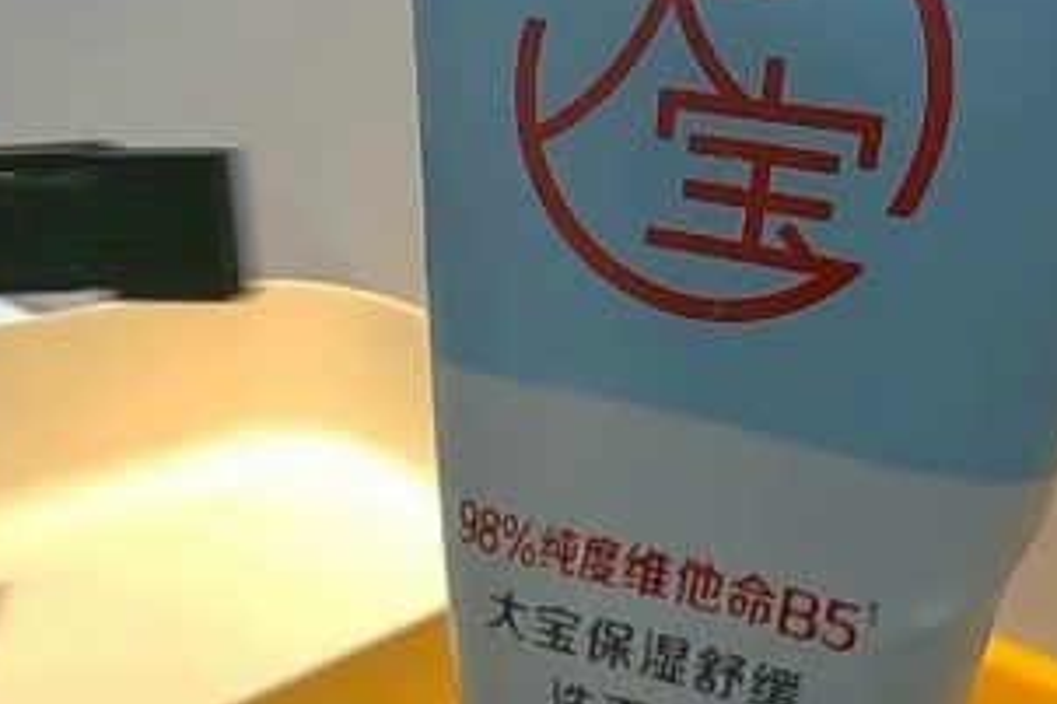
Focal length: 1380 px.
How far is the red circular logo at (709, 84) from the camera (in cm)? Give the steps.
Real size ≈ 3.6 cm
Endpoints: (516, 84), (953, 84)
Size in the image = 953 - 516 = 437 px
Distance from the camera = focal length · real size / size in the image = 1380 · 3.6 / 437 = 11.4 cm
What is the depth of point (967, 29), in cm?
10.3
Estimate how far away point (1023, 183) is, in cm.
10.6
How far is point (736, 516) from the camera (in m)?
0.122
